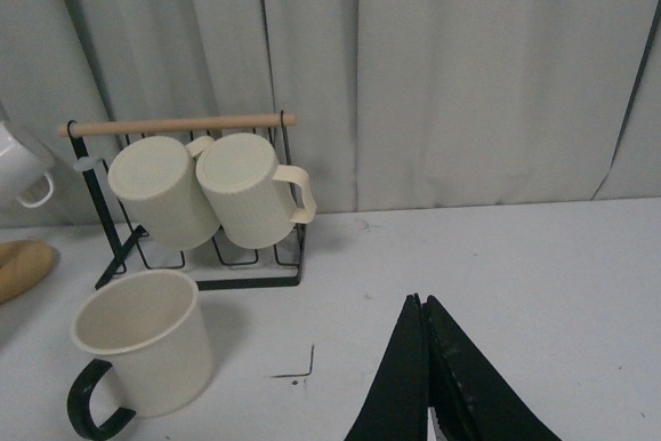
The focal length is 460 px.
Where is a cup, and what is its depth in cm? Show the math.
Position in the image: (140, 327)
Edge pixels: (117, 280), (146, 415)
Apparent size = √((146 − 117)² + (415 − 280)²) = 138 px
Physical size ≈ 11.3 cm
Depth = focal length × physical size / apparent size = 460 × 11.3 / 138 = 37.7 cm
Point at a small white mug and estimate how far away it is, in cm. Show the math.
Position in the image: (26, 161)
Edge pixels: (27, 133), (27, 207)
Apparent size = 207 − 133 = 74 px
Physical size ≈ 8.4 cm
Depth = focal length × physical size / apparent size = 460 × 8.4 / 74 = 52.2 cm
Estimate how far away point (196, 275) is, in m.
0.522
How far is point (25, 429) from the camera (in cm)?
36.4
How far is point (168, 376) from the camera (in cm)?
34.9
